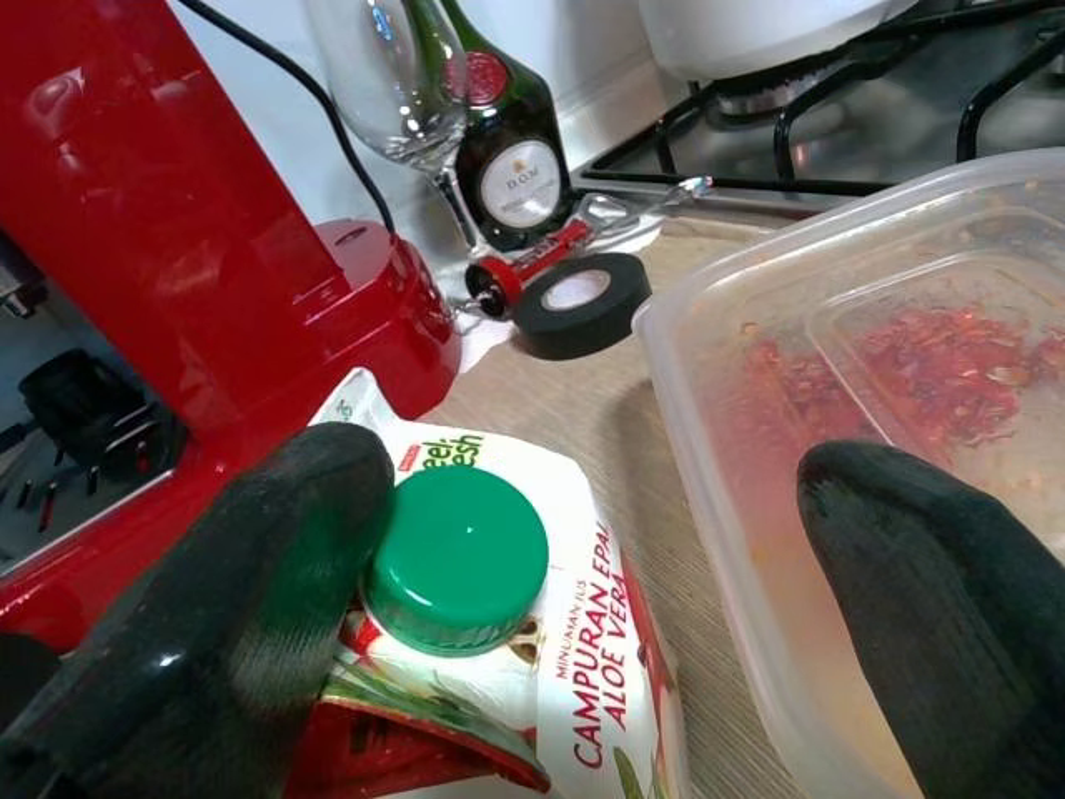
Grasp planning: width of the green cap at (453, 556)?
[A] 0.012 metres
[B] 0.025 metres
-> [B] 0.025 metres
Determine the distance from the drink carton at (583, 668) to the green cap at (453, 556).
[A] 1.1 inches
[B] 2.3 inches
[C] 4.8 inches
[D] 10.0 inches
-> [A] 1.1 inches
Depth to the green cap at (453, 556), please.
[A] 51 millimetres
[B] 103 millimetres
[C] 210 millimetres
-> [B] 103 millimetres
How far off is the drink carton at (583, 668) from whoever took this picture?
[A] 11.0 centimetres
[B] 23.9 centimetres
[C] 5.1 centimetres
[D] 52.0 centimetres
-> [A] 11.0 centimetres
